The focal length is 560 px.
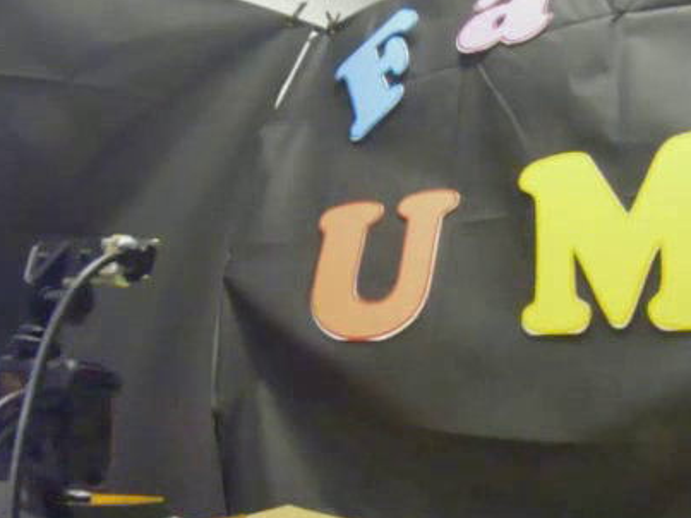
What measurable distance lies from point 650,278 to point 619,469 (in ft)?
0.974

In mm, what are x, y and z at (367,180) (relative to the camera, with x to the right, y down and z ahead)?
(36, -175, 1120)

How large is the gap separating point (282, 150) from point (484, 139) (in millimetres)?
579

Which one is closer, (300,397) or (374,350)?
(374,350)

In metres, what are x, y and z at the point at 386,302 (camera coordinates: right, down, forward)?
(0.074, 0.086, 0.963)

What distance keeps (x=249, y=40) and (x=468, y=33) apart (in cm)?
67.1

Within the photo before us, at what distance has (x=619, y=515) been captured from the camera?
0.592 meters

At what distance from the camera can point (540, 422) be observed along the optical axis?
69.5 centimetres

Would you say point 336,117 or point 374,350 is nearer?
point 374,350

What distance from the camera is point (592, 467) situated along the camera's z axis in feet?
2.063

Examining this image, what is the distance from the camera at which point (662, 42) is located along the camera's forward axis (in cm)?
72.2

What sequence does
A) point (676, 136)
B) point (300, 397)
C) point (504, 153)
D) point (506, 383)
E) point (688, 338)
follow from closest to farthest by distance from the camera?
1. point (688, 338)
2. point (676, 136)
3. point (506, 383)
4. point (504, 153)
5. point (300, 397)

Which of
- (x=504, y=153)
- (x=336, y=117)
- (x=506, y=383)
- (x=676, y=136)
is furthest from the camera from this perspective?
(x=336, y=117)

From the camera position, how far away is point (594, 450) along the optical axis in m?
0.630

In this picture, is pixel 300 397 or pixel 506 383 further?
pixel 300 397

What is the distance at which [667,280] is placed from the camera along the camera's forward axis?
0.609 m

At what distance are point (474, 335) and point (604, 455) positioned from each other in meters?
0.288

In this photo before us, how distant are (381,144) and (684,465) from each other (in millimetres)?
889

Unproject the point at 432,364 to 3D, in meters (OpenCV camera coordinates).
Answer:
(0.139, 0.189, 0.853)

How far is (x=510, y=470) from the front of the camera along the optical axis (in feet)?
2.358

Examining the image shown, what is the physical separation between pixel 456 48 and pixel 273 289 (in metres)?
0.658

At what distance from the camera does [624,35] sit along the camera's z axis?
0.777m

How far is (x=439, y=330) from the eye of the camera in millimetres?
864
